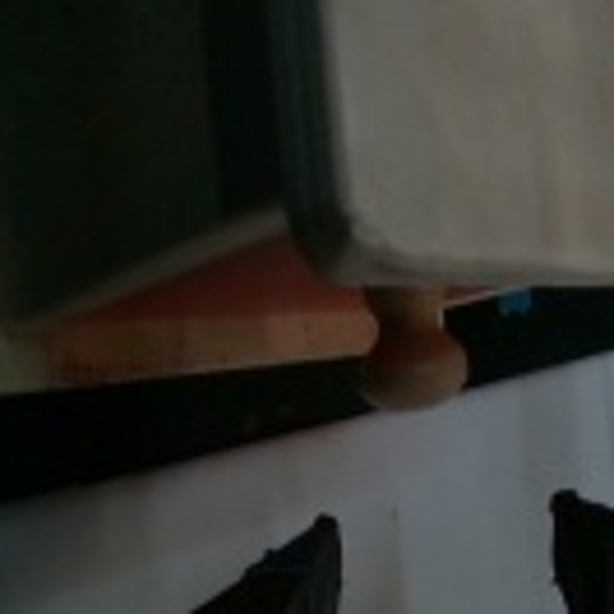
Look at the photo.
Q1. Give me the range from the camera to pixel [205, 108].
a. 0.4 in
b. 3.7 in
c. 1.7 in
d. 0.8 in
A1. b.

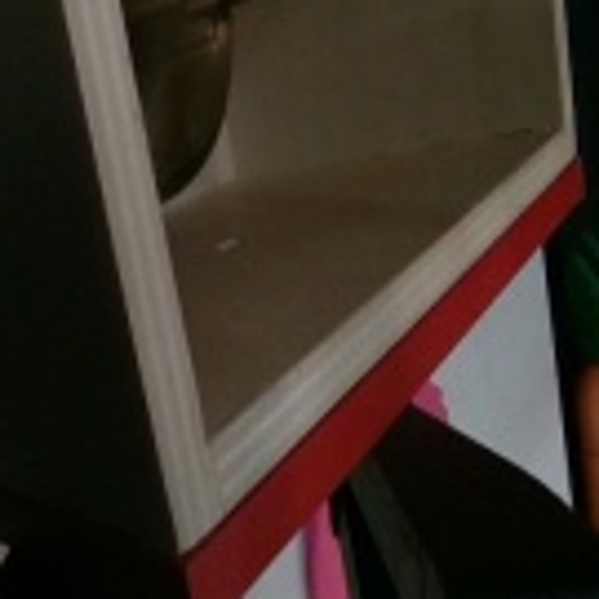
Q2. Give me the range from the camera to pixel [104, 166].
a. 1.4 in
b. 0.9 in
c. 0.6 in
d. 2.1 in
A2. d.

